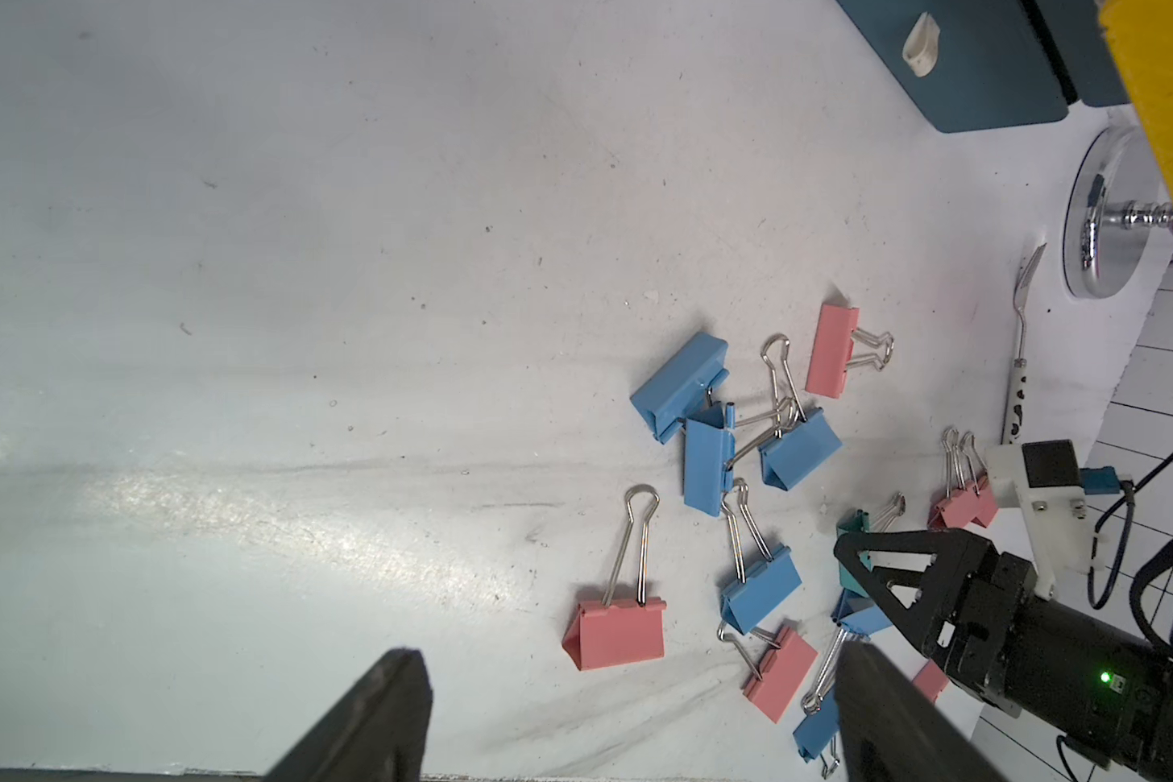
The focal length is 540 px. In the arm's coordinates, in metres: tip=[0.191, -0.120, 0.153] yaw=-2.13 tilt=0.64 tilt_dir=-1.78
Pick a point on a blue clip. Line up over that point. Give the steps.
Blue clip: at (672, 395)
Going straight down, the gripper lands at: (406, 420)
Offset right in the image ~ 0.116 m
Offset up in the image ~ -0.009 m, ignoring height (the point only appears above the landing spot because of the viewpoint)
Image right, in the arm's axes = (cos(yaw), sin(yaw)) = (cos(-2.13), sin(-2.13)) = (-0.531, -0.848)
Image up, in the arm's axes = (-sin(yaw), cos(yaw)) = (0.848, -0.531)
Move = offset right * image right + offset up * image up = 0.116 * (-0.531, -0.848) + (-0.009) * (0.848, -0.531) = (-0.069, -0.094) m
Target = tip + move = (0.191, -0.120) + (-0.069, -0.094) = (0.122, -0.214) m
Length of the move = sqrt((-0.069)**2 + (-0.094)**2) = 0.117 m
Lined up before the move (within 0.02 m)? 0.117 >= 0.02, so no
